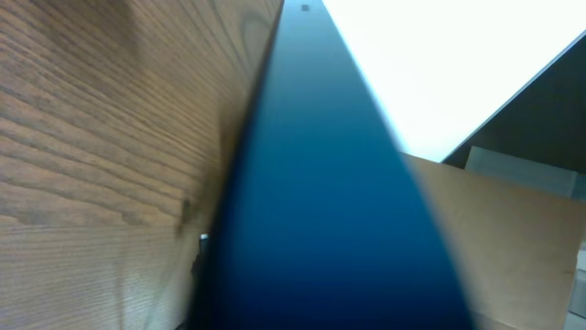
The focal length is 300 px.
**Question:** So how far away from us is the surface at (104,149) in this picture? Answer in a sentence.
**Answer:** In camera coordinates, the surface at (104,149) has a depth of 9.1 inches.

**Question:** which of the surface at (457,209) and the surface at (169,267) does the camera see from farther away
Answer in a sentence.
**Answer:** Of the surface at (457,209) and the surface at (169,267), the camera is farther from the surface at (457,209).

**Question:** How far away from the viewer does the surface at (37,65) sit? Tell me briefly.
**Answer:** The scene depth at the surface at (37,65) is 6.8 inches.

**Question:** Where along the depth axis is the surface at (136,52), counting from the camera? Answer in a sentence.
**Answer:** The surface at (136,52) lies at roughly 9.1 inches from the camera.

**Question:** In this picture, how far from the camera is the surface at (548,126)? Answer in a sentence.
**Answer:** Relative to the camera, the surface at (548,126) sits at a depth of 30.4 inches.

